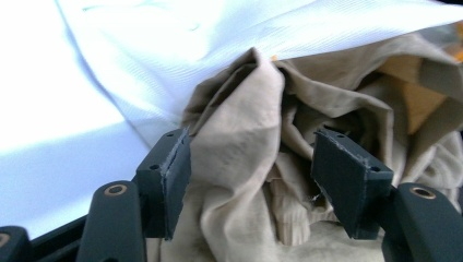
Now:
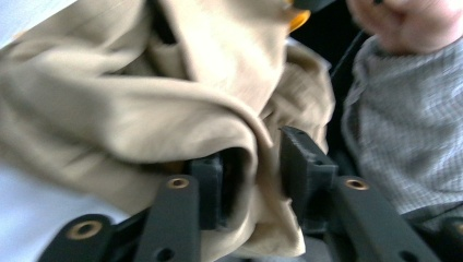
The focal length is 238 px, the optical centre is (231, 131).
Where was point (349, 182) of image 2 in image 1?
on the gripper
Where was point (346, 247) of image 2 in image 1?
on the gripper
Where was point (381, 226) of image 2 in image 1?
on the gripper
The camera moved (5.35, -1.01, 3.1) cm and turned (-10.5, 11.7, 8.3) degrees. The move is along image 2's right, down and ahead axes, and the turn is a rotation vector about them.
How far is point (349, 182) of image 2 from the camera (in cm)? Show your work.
In image 1: it moves with the camera, so can't triangulate
Estimated depth ≈ 7.0 cm
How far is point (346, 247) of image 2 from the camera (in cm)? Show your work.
In image 1: it moves with the camera, so can't triangulate
Estimated depth ≈ 6.5 cm
